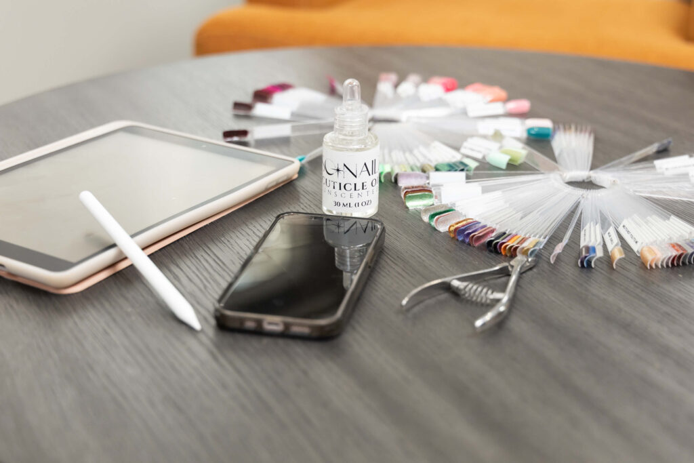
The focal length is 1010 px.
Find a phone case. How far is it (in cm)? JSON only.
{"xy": [292, 322], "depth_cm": 54.2}
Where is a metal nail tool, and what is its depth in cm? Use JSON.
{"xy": [478, 289], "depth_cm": 58.1}
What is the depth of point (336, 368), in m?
0.53
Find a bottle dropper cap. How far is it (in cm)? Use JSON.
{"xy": [352, 112], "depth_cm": 62.9}
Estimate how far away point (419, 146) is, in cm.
79.1
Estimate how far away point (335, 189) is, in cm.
64.2
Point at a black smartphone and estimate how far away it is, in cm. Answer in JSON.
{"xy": [301, 276], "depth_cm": 57.9}
